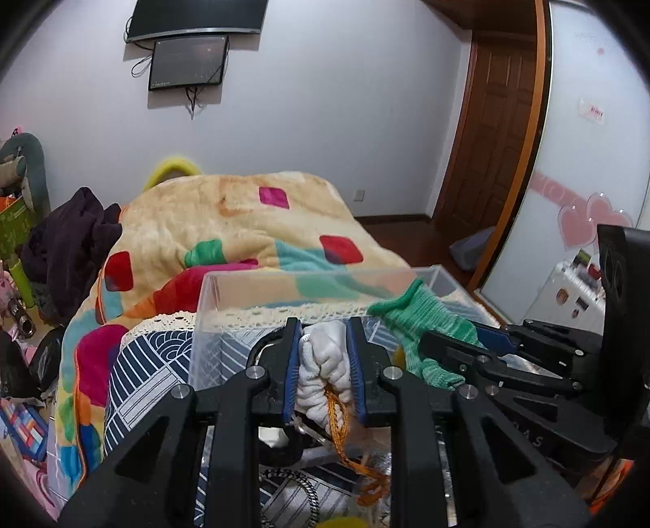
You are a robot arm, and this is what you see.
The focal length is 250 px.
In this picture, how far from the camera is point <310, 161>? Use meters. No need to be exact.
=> 1.5 metres
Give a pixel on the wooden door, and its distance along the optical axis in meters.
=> <488, 134>, 1.5 metres
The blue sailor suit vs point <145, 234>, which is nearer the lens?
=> not in this picture
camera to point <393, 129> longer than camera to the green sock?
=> yes
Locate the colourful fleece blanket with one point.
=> <228, 219>
